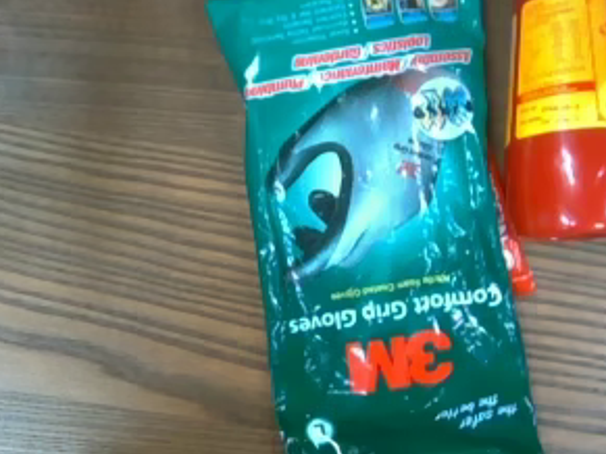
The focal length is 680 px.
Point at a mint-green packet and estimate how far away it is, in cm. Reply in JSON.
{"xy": [355, 40], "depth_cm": 34.0}
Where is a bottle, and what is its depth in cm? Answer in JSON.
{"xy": [571, 150], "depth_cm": 32.4}
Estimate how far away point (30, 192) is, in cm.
38.2
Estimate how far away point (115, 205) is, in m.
0.382
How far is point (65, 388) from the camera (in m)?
0.389
